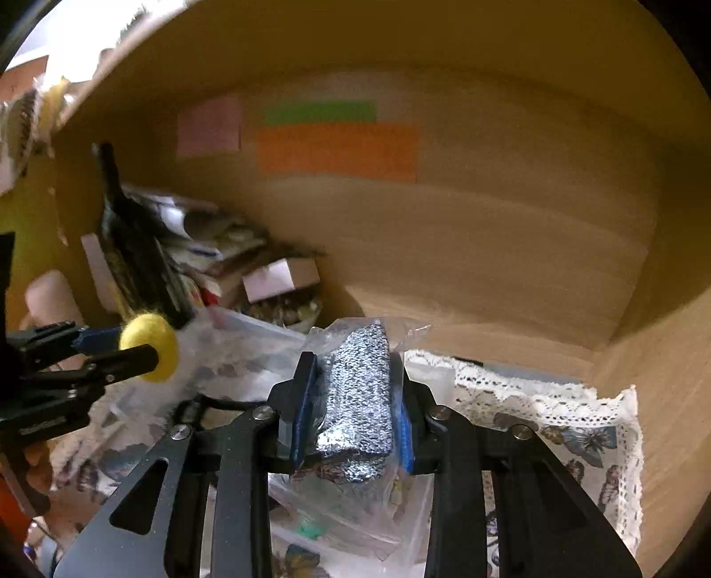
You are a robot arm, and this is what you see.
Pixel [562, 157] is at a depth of 19 centimeters.
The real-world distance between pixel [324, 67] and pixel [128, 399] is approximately 45 centimeters.
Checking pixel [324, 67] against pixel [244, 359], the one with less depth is pixel [324, 67].
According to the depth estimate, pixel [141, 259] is 26 centimeters from the camera.
